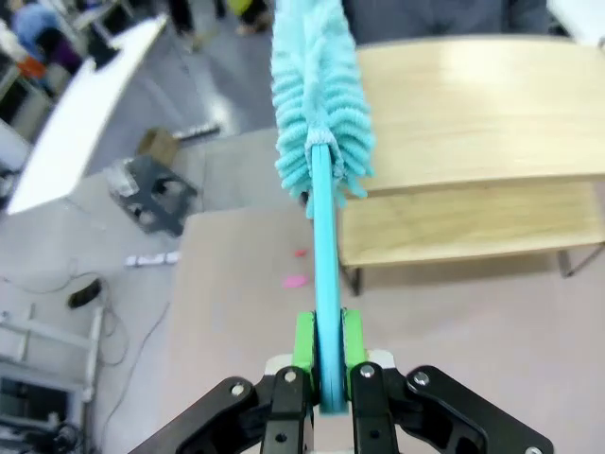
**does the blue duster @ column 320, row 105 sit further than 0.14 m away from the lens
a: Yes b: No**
a

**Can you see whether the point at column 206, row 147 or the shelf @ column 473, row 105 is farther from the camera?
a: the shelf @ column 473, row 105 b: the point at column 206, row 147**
b

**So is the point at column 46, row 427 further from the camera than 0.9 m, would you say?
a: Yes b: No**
a

